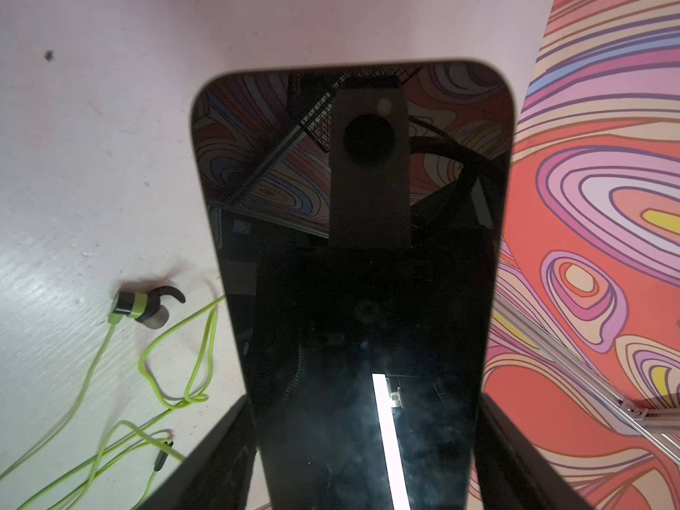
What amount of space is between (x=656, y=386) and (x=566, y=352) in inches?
6.42

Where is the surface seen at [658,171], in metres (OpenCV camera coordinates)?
(0.369, -0.090, 0.302)

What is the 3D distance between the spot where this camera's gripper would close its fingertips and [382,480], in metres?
0.030

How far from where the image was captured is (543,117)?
0.363 meters

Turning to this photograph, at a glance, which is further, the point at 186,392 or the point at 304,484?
the point at 186,392

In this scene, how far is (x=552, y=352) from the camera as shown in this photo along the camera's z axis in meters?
0.684

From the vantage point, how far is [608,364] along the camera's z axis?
0.587 metres

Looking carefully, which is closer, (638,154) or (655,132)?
(655,132)

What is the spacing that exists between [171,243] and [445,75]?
0.483 feet

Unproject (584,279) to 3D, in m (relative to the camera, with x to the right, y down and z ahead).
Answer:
(0.445, 0.041, 0.488)

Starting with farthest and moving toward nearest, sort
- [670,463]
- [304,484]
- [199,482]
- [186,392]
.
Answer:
[670,463], [186,392], [304,484], [199,482]

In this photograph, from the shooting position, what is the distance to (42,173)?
0.356ft

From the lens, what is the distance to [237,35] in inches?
4.66

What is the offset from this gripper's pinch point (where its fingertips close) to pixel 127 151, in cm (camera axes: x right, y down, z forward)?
(-9.1, -8.8, 2.4)

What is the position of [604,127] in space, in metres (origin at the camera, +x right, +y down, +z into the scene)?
(0.317, -0.142, 0.315)

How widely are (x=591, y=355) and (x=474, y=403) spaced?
0.763 meters

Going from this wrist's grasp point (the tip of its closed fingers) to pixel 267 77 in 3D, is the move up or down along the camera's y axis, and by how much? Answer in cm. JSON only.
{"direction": "up", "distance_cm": 8.7}

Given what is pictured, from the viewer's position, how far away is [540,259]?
21.51 inches

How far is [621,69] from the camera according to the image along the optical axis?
0.271m

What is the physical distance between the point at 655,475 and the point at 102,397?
0.942 m

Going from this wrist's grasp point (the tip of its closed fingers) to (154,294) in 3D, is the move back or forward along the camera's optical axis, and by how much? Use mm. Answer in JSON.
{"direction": "forward", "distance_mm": 64}

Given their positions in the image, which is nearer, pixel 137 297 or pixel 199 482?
pixel 199 482

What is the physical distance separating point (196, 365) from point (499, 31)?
1.128 feet

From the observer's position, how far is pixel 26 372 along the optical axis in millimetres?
147

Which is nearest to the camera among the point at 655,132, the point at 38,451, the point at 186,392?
the point at 38,451

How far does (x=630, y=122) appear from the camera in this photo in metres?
0.293

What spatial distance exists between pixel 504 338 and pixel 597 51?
0.635 meters
